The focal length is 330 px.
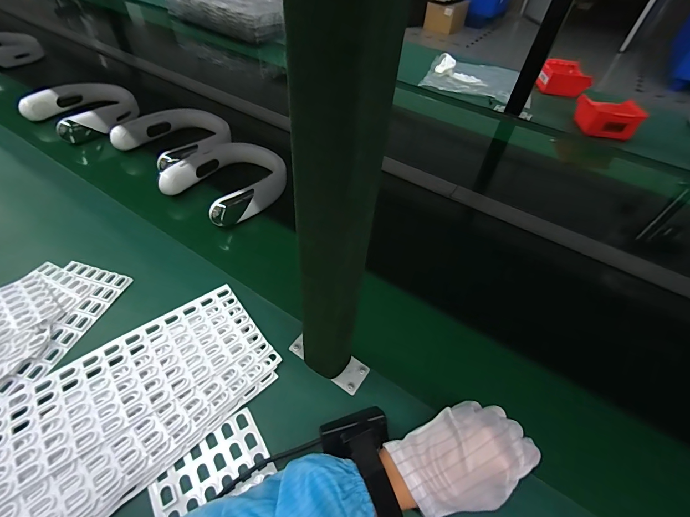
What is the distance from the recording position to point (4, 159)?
0.657 metres

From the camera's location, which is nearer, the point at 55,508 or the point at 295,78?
the point at 295,78

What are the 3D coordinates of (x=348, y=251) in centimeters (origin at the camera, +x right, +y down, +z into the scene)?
(0.3, -0.5, 25.5)

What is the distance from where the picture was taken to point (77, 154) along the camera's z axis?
29.29 inches

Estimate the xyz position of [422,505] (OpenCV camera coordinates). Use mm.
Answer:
(68, 220, 293)

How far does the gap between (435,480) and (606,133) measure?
998 mm

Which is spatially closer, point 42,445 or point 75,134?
point 42,445

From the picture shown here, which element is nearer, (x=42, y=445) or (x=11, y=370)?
(x=42, y=445)

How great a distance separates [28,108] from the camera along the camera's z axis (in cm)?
73.5

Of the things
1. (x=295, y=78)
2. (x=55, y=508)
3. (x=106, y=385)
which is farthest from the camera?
(x=106, y=385)

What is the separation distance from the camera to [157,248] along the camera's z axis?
654 mm

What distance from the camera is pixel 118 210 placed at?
63.7cm

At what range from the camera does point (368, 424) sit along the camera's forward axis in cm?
33.2

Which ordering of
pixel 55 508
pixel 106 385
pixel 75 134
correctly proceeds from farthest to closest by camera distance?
pixel 75 134 → pixel 106 385 → pixel 55 508

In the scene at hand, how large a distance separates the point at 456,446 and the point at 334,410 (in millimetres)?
136

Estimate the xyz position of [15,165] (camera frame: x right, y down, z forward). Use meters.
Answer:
(-0.656, -0.186, 0.654)

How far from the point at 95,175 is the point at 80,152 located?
0.178 ft

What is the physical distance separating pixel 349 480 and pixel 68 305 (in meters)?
0.423

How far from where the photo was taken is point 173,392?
1.191ft

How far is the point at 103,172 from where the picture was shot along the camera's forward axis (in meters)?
0.760

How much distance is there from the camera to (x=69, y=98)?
783 mm

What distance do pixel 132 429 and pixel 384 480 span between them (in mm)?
258

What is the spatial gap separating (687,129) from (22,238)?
1.747 metres
